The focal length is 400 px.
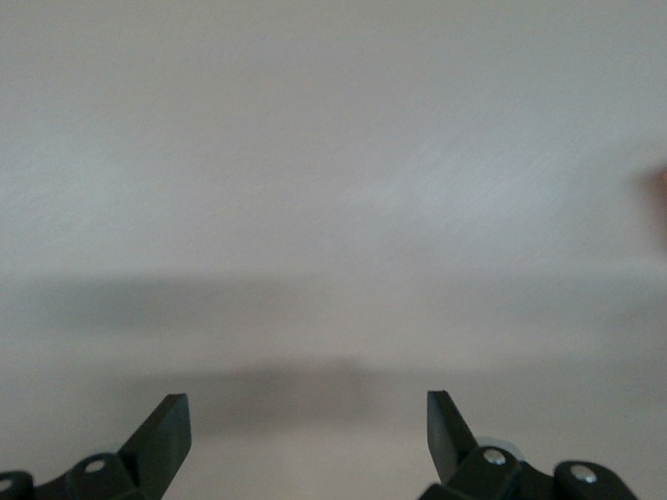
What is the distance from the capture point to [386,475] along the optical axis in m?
0.25

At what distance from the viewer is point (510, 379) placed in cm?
25.6

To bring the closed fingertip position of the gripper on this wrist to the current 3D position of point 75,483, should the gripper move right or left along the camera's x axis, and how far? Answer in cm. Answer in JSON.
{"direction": "left", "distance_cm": 5.2}

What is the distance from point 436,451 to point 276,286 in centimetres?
14.2

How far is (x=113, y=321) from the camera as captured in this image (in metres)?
0.25

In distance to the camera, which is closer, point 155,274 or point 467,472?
point 467,472

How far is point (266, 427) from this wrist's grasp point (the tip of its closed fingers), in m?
0.11

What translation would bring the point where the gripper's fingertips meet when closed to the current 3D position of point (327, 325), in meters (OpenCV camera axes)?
(0.006, -0.014, 0.088)

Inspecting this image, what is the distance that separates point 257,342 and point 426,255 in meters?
0.12

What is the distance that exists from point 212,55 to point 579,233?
0.26m

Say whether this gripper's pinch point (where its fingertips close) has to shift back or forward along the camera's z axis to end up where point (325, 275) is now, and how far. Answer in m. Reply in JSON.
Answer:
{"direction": "forward", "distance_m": 0.087}

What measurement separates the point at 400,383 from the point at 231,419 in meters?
0.11

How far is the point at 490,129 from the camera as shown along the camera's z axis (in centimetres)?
25.3

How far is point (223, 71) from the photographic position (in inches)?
9.70

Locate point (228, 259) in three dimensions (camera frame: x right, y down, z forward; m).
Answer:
(-0.066, 0.005, 0.248)

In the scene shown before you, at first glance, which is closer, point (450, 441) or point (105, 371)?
point (450, 441)

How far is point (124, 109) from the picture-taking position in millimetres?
244

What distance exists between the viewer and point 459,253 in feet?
0.83

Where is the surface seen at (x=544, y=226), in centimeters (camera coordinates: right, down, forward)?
(13.3, -1.6, 25.5)

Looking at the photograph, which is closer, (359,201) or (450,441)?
(450,441)

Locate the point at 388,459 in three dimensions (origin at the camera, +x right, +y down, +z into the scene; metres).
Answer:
(0.033, 0.132, 0.254)

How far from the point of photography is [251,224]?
0.816 feet

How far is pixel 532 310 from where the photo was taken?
25.6 cm

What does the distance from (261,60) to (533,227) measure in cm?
20.0

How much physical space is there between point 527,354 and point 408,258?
99mm
